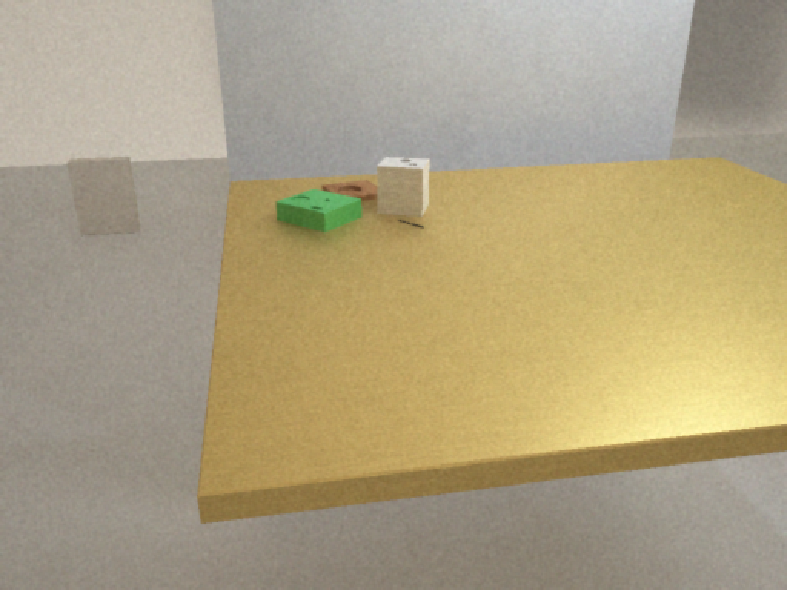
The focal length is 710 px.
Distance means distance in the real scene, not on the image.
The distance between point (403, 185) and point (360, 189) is 15.2 centimeters.
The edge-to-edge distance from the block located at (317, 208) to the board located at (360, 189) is 3.3 centimeters.
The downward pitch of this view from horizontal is 25°.
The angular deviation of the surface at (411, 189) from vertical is 0°.
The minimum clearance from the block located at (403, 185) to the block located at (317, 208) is 3.0 centimeters.
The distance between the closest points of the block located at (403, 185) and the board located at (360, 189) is 2.4 centimeters.
